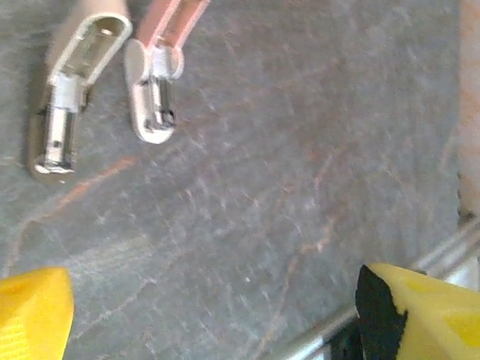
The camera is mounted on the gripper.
How much reach is still needed along the approach axis to get level with the metal channel seen at <78, 76>? Report lengths in inches. Use a full sentence.
The metal channel seen at <78, 76> lies ahead of the gripper tips, along the gripper axis, by 5.8 inches.
Which way must you shift to be aligned with the metal channel seen at <78, 76>: left or right? Use a full sentence.
Aligning the TCP with the metal channel seen at <78, 76> requires a shift to the left.
